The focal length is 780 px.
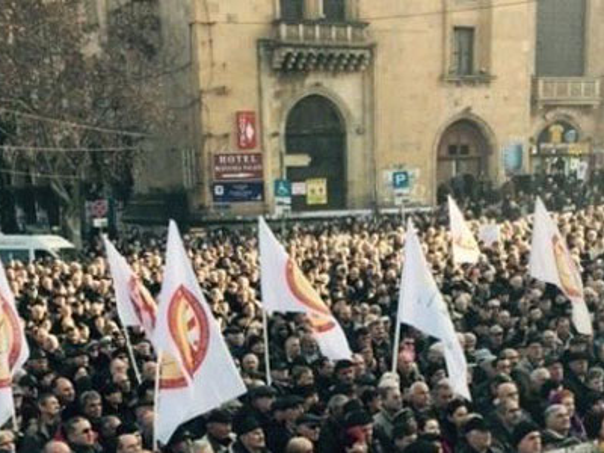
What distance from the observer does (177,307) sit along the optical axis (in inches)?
236

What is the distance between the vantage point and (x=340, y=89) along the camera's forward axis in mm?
29222

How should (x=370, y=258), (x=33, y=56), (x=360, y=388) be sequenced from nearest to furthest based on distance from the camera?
(x=360, y=388)
(x=370, y=258)
(x=33, y=56)

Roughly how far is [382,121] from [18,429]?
2447 cm

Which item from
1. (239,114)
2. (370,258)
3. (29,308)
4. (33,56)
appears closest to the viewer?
(29,308)

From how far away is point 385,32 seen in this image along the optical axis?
29767 mm

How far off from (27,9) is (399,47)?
1430 cm

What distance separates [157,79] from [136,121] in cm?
487

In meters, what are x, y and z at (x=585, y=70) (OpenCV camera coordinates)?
(12.78, -7.06, 35.13)

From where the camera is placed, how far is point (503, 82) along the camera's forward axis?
32.0 m

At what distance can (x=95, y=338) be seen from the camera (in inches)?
431

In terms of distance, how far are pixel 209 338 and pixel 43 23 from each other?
18043mm

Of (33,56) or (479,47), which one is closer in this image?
(33,56)

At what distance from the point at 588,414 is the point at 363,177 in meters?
23.7

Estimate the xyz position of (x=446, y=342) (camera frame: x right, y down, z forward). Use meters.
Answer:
(1.30, 1.04, 7.04)

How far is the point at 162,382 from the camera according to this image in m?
5.78

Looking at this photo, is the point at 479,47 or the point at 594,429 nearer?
the point at 594,429

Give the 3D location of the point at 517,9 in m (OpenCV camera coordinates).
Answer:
(8.83, -8.89, 31.95)

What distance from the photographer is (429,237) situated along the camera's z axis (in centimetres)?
1665

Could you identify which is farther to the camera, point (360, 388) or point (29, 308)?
point (29, 308)

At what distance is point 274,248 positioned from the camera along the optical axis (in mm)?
7870

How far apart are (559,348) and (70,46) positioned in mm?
17467

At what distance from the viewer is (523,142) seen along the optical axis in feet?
107
